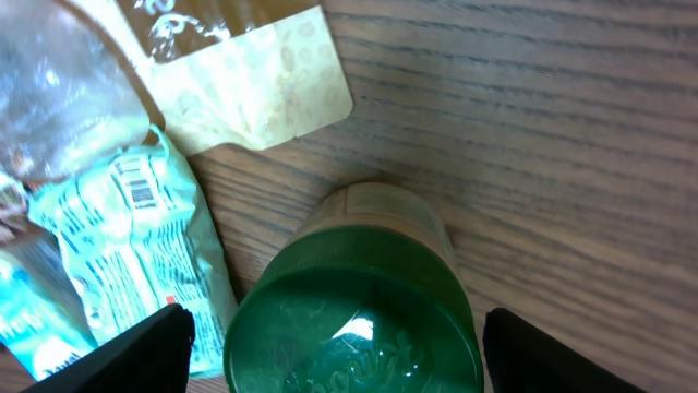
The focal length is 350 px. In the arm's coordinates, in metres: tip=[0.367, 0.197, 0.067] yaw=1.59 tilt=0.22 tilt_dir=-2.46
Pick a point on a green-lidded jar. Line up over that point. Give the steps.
Green-lidded jar: pixel (352, 323)
Where the gripper would land: (345, 324)
Offset right in the image: about 0.004 m
Offset up in the image: about 0.011 m
Image right, in the arm's axes = (cos(yaw), sin(yaw)) = (cos(1.59), sin(1.59)) = (-0.019, 1.000)
Image up, in the arm's axes = (-sin(yaw), cos(yaw)) = (-1.000, -0.019)
Move = offset right * image right + offset up * image up = 0.004 * (-0.019, 1.000) + 0.011 * (-1.000, -0.019) = (-0.011, 0.004) m
New position = tip + move = (0.367, 0.197) + (-0.011, 0.004) = (0.356, 0.201) m
Length of the move = sqrt((-0.011)^2 + 0.004^2) = 0.012 m
Lined up already (within 0.02 m)? 0.012 < 0.02, so yes
